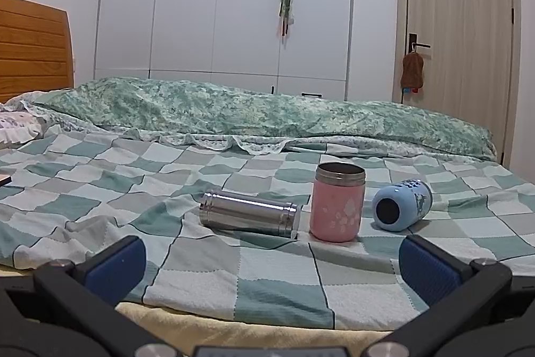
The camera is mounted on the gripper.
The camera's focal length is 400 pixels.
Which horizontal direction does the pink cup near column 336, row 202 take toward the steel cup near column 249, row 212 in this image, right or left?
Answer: left
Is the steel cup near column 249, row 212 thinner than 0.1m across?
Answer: yes
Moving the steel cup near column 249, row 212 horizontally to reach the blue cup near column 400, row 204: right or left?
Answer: right
